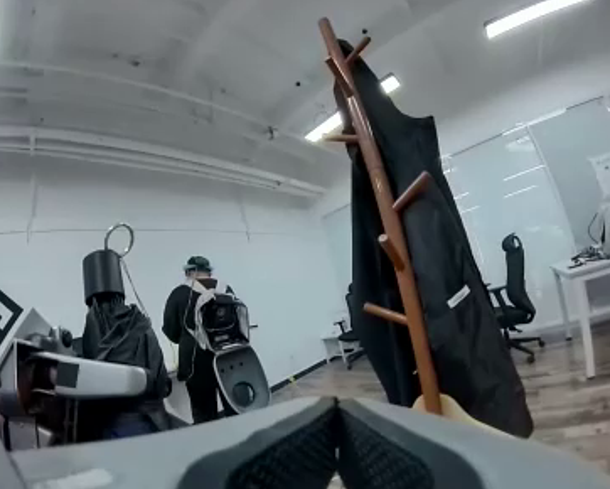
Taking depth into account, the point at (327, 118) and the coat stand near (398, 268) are 112.5 inches apart.
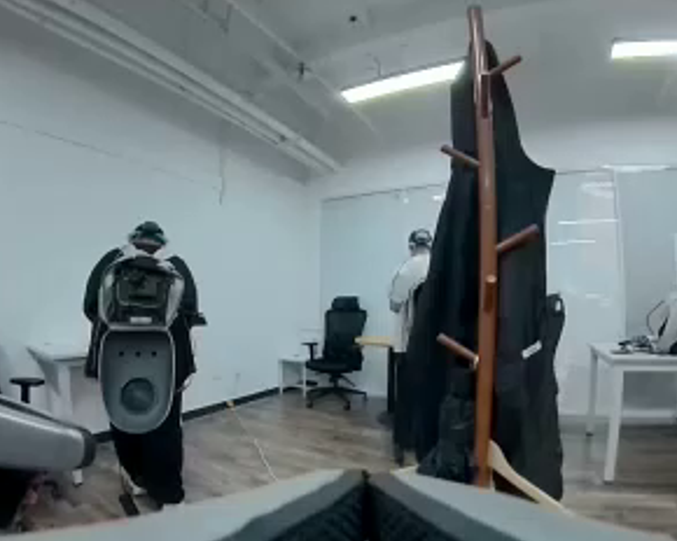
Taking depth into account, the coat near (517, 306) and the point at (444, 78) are 110.8 inches apart.
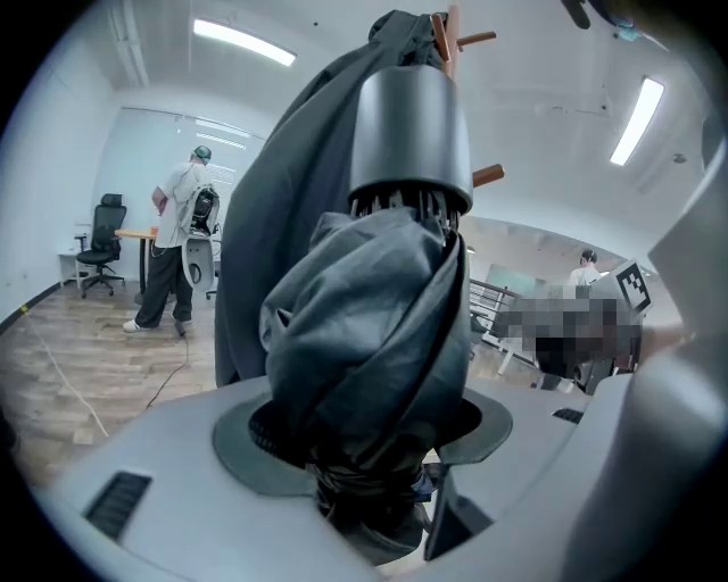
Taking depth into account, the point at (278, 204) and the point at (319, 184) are 2.0 inches apart.
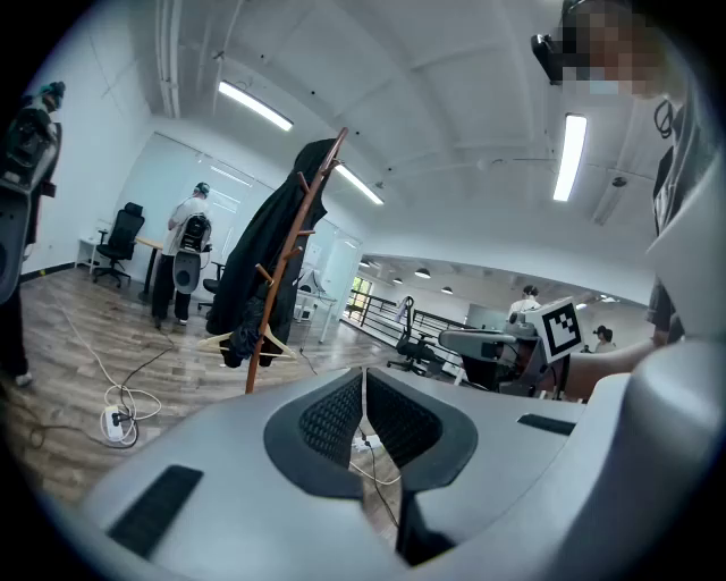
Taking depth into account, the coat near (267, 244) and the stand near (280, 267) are 4.4 inches apart.
